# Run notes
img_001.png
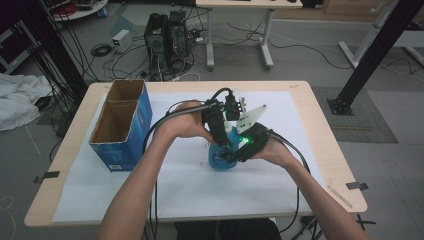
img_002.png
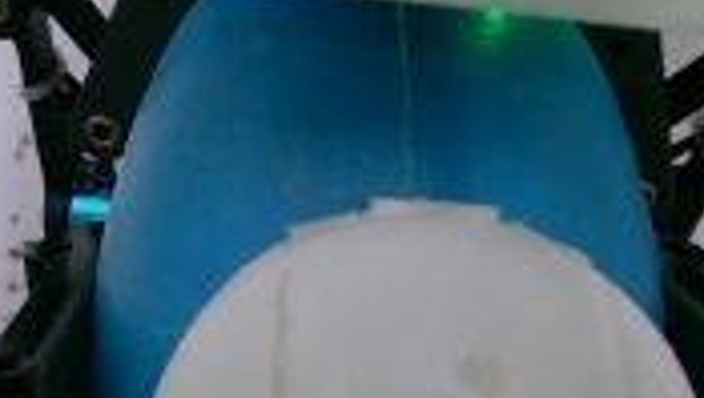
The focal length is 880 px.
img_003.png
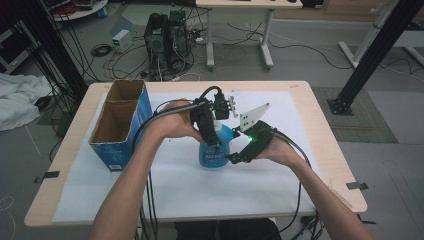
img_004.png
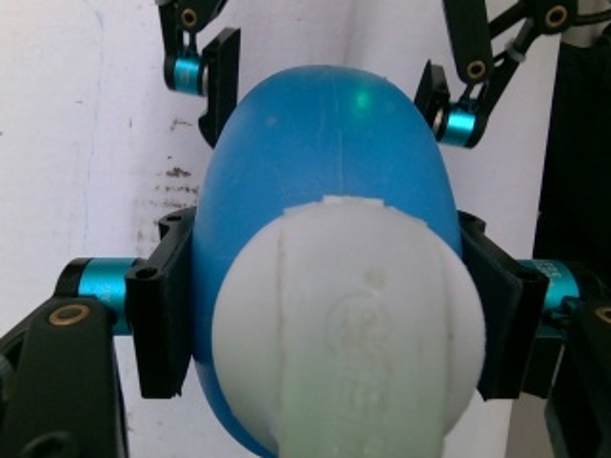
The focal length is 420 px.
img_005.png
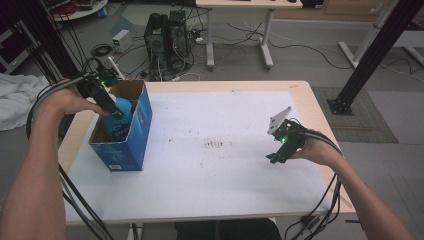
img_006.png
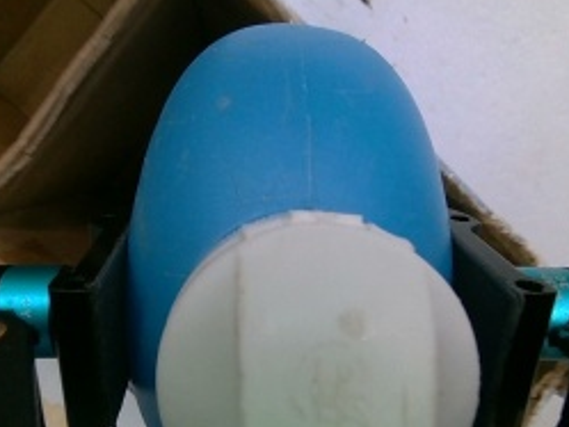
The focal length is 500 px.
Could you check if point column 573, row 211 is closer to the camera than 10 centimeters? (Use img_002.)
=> Yes.
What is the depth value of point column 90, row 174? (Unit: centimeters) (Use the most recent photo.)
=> Around 20.8 centimeters.
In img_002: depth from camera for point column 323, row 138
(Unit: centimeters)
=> Roughly 8.1 centimeters.
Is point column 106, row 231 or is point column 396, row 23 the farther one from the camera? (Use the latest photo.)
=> I'd go with point column 396, row 23.
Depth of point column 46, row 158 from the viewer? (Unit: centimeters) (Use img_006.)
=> I'd say 14.1 centimeters.
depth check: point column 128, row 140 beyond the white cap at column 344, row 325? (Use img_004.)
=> Yes.
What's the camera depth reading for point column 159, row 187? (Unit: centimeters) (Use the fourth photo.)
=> 27.5 centimeters.
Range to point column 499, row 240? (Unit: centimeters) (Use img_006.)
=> Point column 499, row 240 sits about 10.7 centimeters away.
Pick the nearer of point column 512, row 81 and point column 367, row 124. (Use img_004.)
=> Pretty sure it's point column 367, row 124.
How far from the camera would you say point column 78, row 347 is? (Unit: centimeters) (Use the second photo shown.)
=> 8.5 centimeters.
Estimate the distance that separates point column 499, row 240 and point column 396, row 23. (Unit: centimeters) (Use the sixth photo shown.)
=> 20.7 centimeters
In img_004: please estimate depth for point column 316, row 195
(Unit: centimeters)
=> About 7.7 centimeters.
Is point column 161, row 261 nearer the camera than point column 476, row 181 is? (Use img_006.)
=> Yes.
